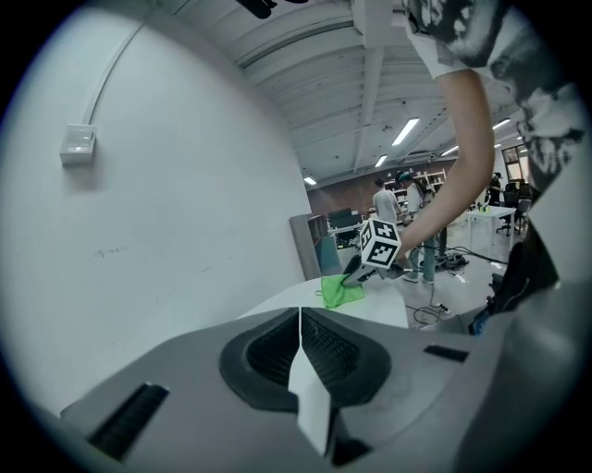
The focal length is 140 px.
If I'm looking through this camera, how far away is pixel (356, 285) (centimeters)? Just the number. 36.8
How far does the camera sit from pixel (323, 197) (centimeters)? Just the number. 467.4
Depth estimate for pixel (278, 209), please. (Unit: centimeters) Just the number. 100.6
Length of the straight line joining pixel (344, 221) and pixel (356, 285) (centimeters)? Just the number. 337.9
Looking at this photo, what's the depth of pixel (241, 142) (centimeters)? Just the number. 71.1
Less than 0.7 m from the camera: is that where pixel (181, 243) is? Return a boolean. true
